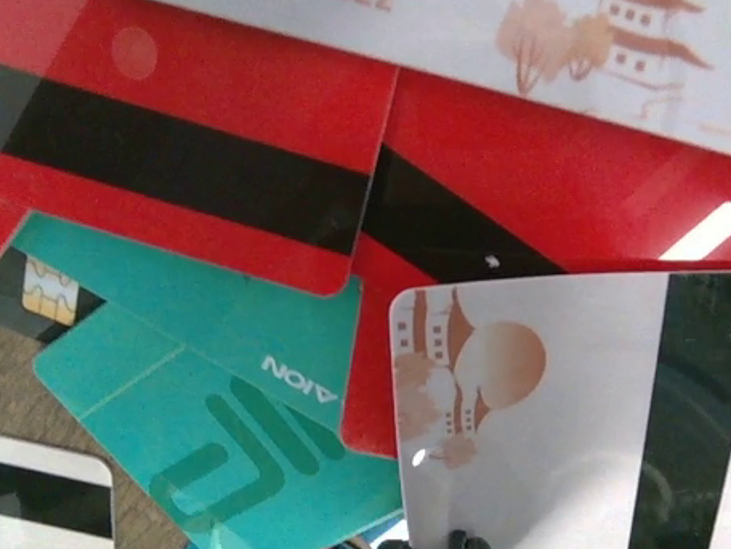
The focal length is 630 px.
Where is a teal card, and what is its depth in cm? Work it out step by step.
Position in the image: (263, 488)
Edges: (36, 364), (345, 538)
Size in pixels = √((345 - 36)² + (538 - 364)²) = 355 px
True size ≈ 5.8 cm
Distance = focal length × true size / size in pixels = 630 × 5.8 / 355 = 10.3 cm
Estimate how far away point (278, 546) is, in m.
0.110
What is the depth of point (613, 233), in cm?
8.0
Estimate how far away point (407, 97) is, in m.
0.076
